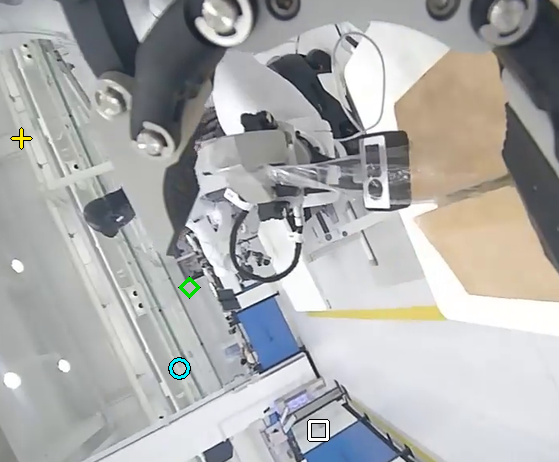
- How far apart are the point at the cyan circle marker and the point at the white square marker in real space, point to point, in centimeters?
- 471 centimeters
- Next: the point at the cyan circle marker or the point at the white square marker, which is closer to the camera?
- the point at the white square marker
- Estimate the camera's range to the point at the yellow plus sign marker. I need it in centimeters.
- 882 centimeters
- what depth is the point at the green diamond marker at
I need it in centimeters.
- 954 centimeters
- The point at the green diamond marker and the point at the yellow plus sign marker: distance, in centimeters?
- 450 centimeters
